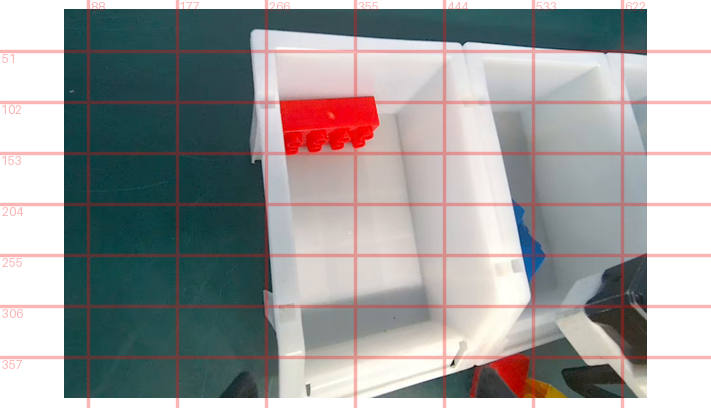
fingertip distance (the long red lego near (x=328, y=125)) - 15.1 centimeters
